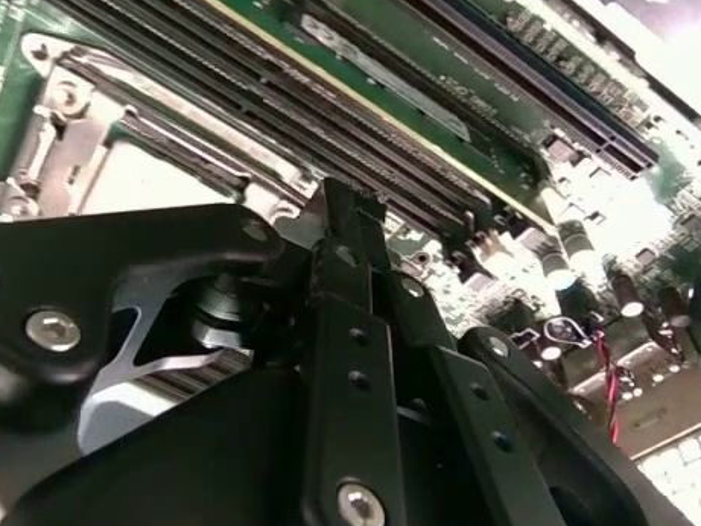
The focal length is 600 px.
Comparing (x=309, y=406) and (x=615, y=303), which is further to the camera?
(x=615, y=303)

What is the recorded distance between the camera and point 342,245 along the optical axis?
0.407 feet

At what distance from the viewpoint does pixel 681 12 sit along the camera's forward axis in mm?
77

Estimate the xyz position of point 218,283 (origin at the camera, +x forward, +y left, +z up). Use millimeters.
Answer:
(104, 23, -4)

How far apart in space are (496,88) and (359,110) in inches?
1.39

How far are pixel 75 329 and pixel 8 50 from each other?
0.119 m

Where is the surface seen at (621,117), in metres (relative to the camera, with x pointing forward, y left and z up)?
(0.160, -0.069, 0.038)

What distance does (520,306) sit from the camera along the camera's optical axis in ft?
0.668

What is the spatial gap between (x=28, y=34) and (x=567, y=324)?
6.89 inches

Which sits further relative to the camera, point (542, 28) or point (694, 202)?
point (694, 202)

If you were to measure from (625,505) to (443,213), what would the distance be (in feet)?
0.339

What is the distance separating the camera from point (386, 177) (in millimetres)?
175

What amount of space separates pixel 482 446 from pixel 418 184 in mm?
100

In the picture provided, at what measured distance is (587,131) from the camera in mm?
154

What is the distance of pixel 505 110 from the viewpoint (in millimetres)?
160

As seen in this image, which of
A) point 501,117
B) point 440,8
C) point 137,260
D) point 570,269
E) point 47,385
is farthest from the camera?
point 570,269

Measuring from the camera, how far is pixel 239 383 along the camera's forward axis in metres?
0.082

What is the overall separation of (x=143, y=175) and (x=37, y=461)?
0.378 feet

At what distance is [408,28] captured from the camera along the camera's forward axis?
146 mm

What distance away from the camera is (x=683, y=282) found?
19.6 centimetres

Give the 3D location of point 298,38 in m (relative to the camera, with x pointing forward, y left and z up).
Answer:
(0.123, 0.011, 0.046)

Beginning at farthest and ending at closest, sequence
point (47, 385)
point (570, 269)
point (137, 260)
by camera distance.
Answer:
point (570, 269), point (137, 260), point (47, 385)

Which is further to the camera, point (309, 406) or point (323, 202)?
point (323, 202)
